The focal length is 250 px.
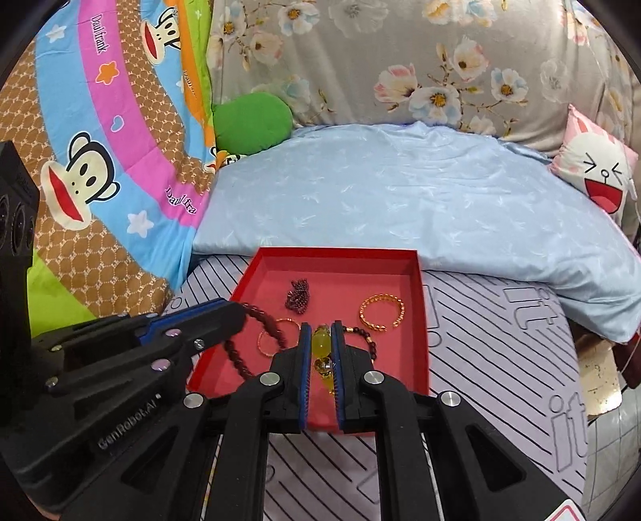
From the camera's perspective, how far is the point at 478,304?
29.6cm

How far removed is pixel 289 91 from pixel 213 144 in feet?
1.372

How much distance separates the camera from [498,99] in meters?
0.613

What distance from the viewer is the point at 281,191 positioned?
544 millimetres

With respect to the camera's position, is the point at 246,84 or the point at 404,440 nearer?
the point at 404,440

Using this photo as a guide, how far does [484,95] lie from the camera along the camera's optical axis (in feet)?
2.061

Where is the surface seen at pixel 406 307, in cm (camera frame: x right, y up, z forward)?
(11.2, -5.0, 31.5)

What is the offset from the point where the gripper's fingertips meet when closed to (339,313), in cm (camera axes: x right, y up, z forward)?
(2.2, -2.1, 19.6)

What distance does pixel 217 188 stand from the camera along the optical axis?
61.7 cm

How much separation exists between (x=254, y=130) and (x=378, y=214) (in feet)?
2.241

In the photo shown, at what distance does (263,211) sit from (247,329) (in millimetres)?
256

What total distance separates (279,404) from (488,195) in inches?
22.98

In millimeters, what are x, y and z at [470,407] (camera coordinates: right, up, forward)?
(47, -43, 59)

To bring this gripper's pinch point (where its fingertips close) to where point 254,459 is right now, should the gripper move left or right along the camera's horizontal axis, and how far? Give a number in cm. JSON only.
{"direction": "left", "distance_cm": 1.8}

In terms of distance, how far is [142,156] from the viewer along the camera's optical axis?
43.2 centimetres

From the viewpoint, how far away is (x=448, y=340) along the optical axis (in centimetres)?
26.7

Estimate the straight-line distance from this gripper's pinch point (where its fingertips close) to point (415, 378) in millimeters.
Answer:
168

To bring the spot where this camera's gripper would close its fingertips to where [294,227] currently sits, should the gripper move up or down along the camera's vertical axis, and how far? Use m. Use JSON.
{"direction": "up", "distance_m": 0.110}

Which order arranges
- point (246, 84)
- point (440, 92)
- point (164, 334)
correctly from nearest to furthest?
1. point (164, 334)
2. point (440, 92)
3. point (246, 84)

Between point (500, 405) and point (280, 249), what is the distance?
0.366 meters

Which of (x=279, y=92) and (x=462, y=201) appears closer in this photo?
(x=462, y=201)

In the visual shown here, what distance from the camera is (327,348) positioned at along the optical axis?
0.126 meters

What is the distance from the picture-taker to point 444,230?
374mm

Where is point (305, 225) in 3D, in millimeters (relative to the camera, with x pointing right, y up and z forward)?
(-28, 77, 430)

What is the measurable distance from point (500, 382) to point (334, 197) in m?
0.435

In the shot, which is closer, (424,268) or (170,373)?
(170,373)

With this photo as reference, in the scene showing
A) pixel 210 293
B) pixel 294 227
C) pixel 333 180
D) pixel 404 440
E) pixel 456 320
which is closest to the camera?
pixel 404 440
